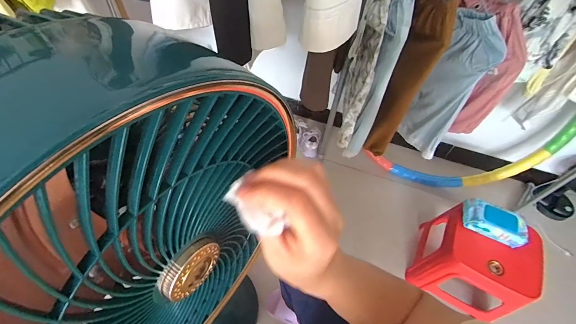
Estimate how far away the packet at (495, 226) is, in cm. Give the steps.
Opposite edges: (462, 207), (528, 236)
Real size ~ 22.5 cm
Size in pixels = sqrt((528 - 462)**2 + (236 - 207)**2) = 72 px
Focal length ~ 280 px
Depth = focal length * real size / size in pixels = 280 * 22.5 / 72 = 87.5 cm
